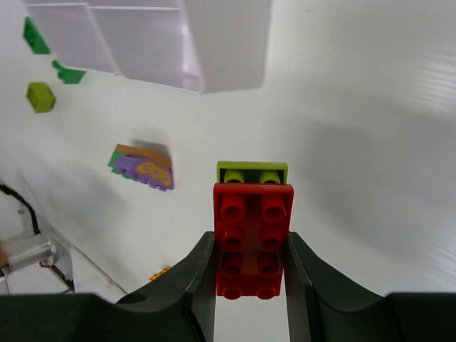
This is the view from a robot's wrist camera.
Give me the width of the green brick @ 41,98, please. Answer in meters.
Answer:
approx. 0.035m
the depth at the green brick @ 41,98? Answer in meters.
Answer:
approx. 0.440m
